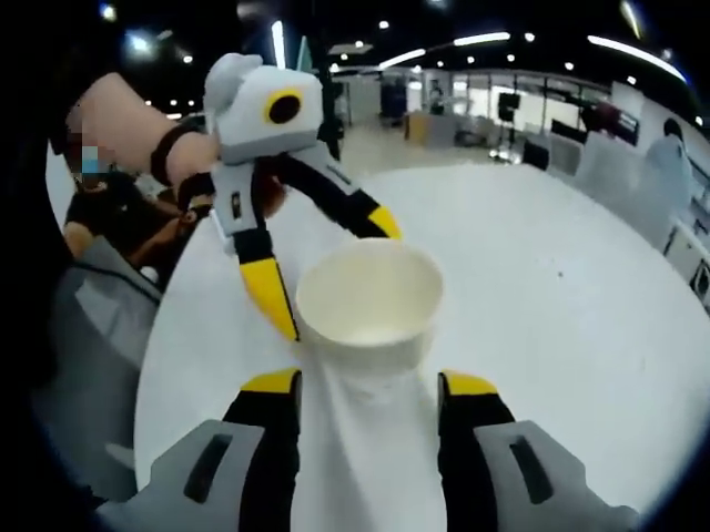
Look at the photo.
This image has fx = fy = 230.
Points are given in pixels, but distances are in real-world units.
How much distance lies between the spot at (351,258) and the spot at (384,461), point to point?
Answer: about 148 mm
How far are the spot at (414,378) and the spot at (297,234) from each other?
Answer: about 295 mm
Check: the spot at (384,461) nearer than 60 mm to camera?
Answer: no
How much further from the camera does the spot at (378,441) appear to be than the spot at (303,95)?
Answer: about 21 mm
